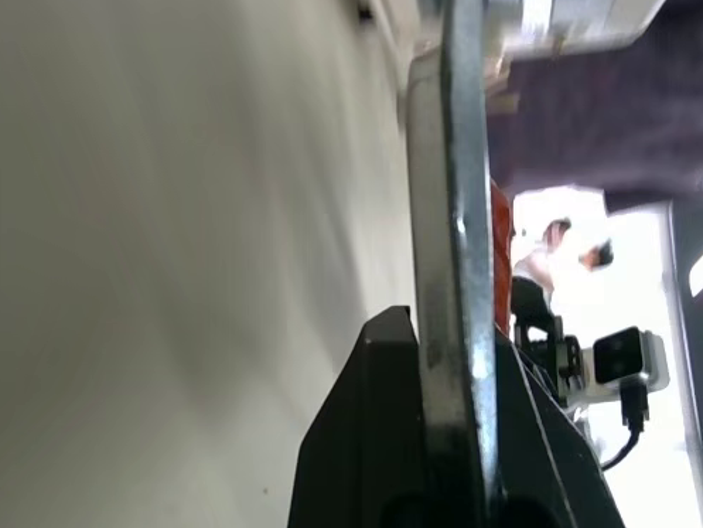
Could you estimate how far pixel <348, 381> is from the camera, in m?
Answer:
approximately 0.073 m
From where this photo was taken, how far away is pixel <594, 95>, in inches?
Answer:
approximately 36.1 in
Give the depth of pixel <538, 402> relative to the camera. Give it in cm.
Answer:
approximately 6.9 cm
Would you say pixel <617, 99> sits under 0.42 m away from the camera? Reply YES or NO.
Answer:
NO
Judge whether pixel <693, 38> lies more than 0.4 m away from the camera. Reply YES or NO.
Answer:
YES
